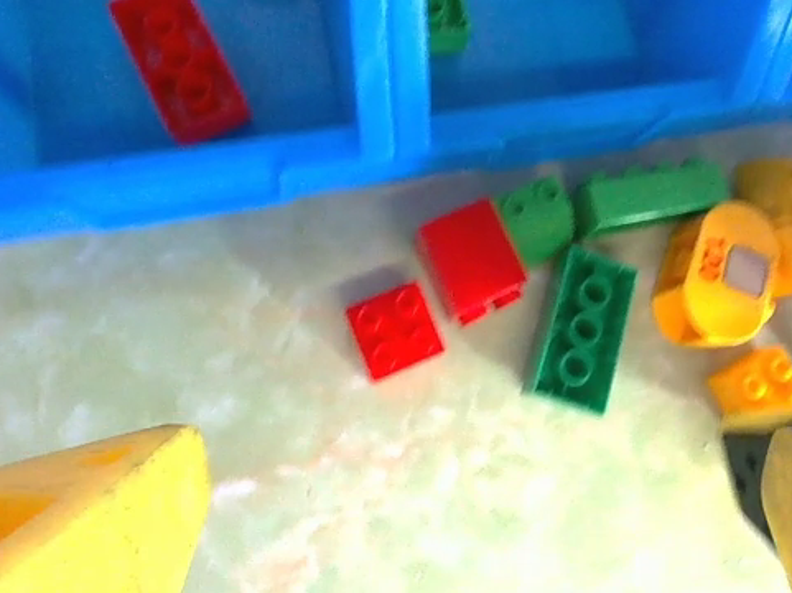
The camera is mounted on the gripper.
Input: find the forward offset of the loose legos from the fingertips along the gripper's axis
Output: Looks like 14.7 cm.
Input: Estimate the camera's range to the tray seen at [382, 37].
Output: Around 20.2 cm.
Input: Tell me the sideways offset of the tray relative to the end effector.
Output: Around 3.3 cm to the left.
